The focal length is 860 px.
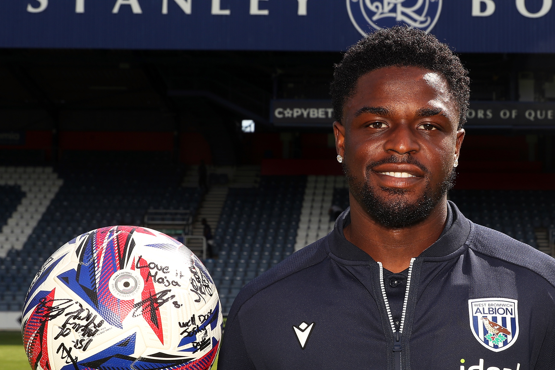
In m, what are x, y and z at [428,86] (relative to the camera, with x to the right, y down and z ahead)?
(0.36, -0.23, 2.02)

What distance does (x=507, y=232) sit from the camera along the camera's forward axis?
81.9 ft

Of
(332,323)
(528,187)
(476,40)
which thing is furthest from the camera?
(528,187)

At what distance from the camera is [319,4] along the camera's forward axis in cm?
2284

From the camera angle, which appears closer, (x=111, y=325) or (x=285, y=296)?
(x=285, y=296)

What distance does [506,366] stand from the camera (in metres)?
1.83

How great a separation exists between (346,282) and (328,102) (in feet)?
67.2

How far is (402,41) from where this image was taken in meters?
2.07

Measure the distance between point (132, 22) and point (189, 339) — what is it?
2170cm

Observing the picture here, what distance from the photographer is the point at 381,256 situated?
2.06 m

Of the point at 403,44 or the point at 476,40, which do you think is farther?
the point at 476,40

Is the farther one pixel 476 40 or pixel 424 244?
pixel 476 40

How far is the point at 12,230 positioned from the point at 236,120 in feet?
25.9

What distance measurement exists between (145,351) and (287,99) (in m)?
21.3

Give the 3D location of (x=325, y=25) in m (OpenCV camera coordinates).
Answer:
(1.27, -4.16, 22.74)

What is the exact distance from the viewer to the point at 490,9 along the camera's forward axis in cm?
2243

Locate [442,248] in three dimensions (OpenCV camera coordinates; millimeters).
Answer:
(390, 149, 2008)

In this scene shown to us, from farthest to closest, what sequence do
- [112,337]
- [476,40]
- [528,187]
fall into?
[528,187] > [476,40] > [112,337]

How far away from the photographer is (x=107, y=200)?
29.1 metres

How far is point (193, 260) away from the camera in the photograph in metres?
2.63

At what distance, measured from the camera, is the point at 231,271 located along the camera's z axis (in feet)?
81.5

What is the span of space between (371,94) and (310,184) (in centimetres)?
2737

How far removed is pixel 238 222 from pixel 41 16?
840cm
